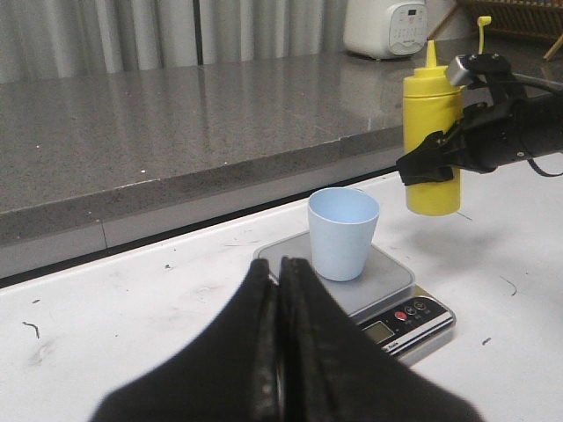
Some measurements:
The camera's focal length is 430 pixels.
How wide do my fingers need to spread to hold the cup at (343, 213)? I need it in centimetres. ~6.5 centimetres
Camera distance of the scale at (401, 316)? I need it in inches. ~17.7 inches
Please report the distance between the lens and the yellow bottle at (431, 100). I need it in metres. ~0.471 metres
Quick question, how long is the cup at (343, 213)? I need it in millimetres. ~102 millimetres
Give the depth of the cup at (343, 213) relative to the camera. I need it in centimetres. ~48.4 centimetres
